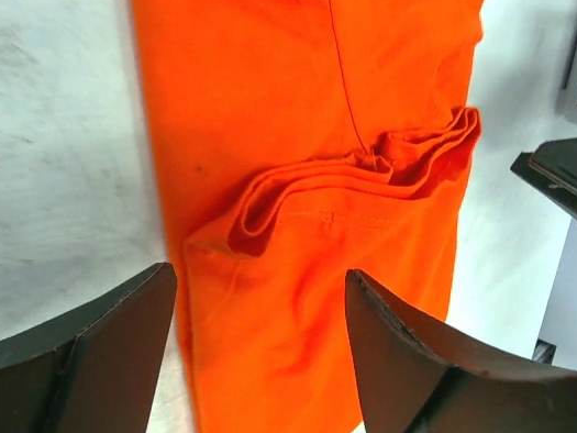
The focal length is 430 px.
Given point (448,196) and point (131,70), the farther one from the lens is point (448,196).
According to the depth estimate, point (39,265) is 0.140 meters from the camera.
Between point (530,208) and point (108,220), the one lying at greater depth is point (530,208).
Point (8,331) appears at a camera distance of 0.138 meters.
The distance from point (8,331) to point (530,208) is 0.468 meters.
